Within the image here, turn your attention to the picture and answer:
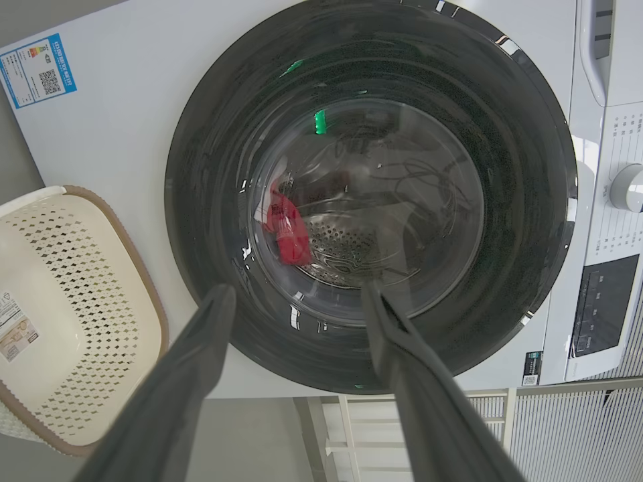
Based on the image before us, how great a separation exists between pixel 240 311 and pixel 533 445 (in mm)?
1518

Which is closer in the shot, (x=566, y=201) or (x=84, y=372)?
(x=566, y=201)

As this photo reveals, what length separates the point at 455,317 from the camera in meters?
0.414

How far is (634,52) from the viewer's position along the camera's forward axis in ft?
0.998

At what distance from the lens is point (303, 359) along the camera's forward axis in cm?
44.4

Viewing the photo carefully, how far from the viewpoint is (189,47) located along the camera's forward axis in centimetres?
34.0

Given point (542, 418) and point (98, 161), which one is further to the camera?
point (542, 418)

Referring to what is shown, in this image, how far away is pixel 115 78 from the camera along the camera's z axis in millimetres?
363

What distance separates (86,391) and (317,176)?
0.427 metres

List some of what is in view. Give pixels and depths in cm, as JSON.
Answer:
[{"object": "door", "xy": [515, 201], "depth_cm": 35.7}, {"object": "control panel", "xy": [607, 301], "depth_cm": 42.5}]

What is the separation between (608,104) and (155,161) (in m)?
0.499

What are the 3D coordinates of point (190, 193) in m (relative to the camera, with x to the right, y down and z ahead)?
(-0.152, -0.055, 0.374)

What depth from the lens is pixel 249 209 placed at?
41.7 centimetres

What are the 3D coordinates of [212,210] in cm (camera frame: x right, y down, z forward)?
(-12.9, -3.6, 38.4)

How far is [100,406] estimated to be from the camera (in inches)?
16.11

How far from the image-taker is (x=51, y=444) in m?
0.304

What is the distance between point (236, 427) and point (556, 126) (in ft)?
3.295

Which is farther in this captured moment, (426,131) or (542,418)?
(542,418)
